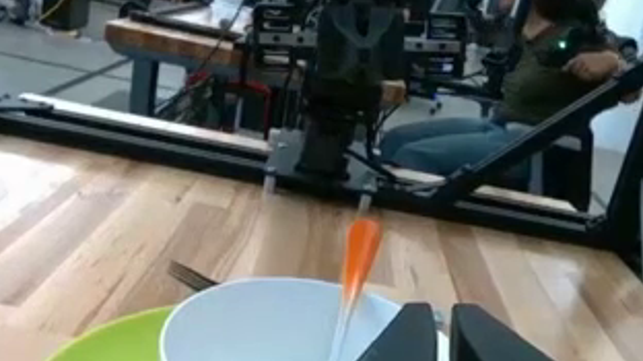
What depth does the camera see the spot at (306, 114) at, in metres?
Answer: 0.766 m from the camera.
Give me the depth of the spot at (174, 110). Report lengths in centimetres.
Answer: It's 219.2 cm away.
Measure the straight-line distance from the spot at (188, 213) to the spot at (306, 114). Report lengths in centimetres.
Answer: It comes to 18.8 cm.
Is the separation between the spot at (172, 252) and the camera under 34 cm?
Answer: no
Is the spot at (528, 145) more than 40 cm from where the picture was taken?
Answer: yes
